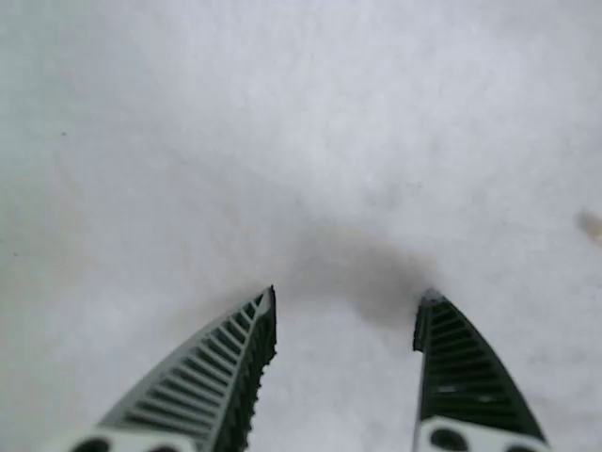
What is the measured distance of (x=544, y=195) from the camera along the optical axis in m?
0.12

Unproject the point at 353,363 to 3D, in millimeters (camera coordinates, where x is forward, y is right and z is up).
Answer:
(133, 19, -44)

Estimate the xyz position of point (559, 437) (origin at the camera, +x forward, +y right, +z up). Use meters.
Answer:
(0.136, 0.086, -0.069)

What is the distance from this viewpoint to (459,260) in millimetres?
124

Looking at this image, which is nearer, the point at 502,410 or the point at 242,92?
the point at 502,410

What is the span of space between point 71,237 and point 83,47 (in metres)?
0.05

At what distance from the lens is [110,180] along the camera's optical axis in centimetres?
12.1

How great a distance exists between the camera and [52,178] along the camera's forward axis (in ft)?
0.40

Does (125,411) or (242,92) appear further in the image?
(242,92)

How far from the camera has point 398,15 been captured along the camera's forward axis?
0.11 meters

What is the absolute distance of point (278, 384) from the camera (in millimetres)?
136

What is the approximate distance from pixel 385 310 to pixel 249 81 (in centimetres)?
7.6

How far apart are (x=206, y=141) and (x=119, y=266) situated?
0.05 metres

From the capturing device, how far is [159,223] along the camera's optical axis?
0.12 metres

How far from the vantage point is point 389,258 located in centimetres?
12.4

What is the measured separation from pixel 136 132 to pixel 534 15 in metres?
0.11

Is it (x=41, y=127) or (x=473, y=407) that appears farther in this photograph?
(x=41, y=127)

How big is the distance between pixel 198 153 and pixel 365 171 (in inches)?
1.83

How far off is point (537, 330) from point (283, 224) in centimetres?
8.2

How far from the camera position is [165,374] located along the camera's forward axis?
9.2 centimetres

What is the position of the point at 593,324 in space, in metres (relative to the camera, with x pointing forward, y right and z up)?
(0.126, 0.089, -0.030)
